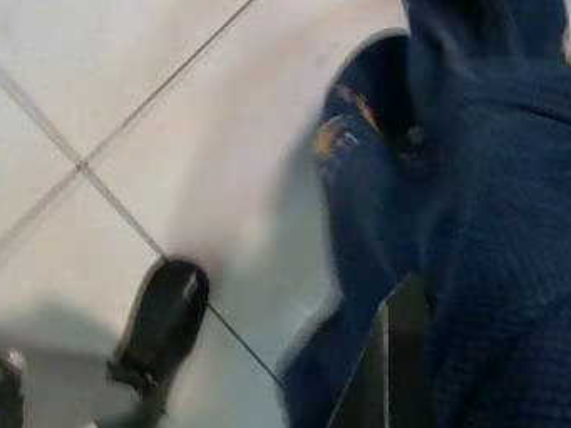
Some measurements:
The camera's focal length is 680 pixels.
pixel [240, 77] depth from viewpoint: 69.3 centimeters
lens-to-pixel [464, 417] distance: 6.7 centimeters
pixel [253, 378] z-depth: 67.6 centimeters
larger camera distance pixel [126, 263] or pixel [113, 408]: Pixel [126, 263]
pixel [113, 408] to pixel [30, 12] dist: 41.7 centimeters
